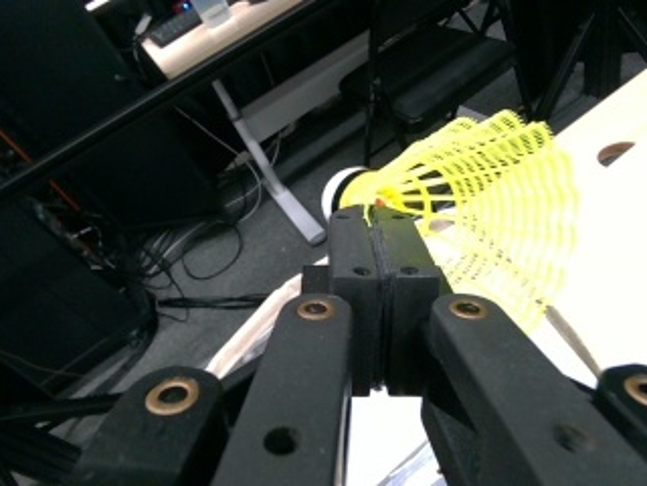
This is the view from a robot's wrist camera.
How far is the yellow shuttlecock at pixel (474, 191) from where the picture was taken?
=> 17.0cm
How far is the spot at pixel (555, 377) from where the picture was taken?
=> 5.9cm
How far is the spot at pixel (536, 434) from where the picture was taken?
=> 5.0cm
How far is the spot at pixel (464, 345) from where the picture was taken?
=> 6.6cm
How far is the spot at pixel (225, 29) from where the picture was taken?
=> 110.8cm
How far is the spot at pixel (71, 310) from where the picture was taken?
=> 137.1cm
